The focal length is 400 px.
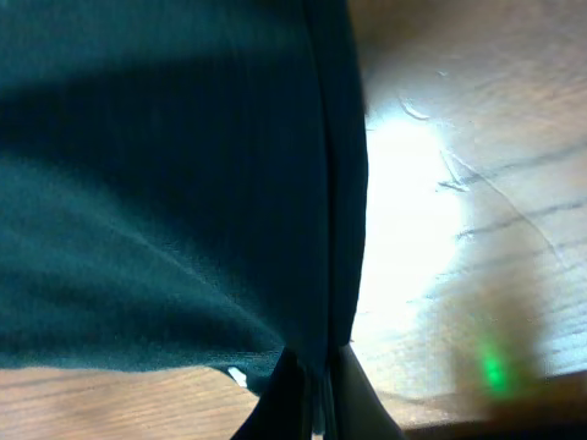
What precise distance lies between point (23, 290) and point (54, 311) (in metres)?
0.02

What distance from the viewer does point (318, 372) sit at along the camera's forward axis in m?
0.07

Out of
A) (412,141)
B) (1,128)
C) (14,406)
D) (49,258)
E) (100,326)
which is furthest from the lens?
(14,406)

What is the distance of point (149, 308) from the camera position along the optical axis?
0.19m

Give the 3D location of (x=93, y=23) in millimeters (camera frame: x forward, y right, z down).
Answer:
(118, -58, -57)

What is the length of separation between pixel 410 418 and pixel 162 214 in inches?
6.74

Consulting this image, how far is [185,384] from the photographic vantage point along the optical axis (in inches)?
9.29

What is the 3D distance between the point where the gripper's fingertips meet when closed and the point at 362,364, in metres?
0.11

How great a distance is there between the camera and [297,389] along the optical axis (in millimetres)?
69

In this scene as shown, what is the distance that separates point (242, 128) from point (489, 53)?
0.248 ft

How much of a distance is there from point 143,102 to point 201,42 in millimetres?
30

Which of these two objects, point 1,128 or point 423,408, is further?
point 423,408

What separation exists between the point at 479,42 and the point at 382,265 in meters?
0.09

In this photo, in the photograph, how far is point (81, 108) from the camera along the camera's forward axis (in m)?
0.14

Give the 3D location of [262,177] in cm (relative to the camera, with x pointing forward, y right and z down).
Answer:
(13.8, -1.1, -1.5)

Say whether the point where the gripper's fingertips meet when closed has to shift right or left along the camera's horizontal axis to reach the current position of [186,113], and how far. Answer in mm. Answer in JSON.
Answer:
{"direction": "left", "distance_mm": 39}

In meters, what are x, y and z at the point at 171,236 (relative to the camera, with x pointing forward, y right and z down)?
(0.157, -0.047, 0.006)

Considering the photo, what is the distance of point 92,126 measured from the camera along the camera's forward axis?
0.14 m

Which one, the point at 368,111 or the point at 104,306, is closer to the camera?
the point at 368,111

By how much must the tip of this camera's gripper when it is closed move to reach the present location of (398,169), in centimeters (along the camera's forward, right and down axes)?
(3.5, 3.0, -5.1)

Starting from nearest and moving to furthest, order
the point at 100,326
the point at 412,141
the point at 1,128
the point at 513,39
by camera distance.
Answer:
the point at 513,39 < the point at 412,141 < the point at 1,128 < the point at 100,326

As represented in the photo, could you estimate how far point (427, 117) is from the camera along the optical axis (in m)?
0.12

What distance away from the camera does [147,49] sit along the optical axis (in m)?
0.12

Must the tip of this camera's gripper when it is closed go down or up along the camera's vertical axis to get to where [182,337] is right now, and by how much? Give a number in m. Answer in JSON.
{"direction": "down", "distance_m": 0.023}

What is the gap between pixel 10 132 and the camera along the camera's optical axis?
14.6 centimetres

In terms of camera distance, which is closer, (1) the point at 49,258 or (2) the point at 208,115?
(2) the point at 208,115

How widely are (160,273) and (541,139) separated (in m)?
0.15
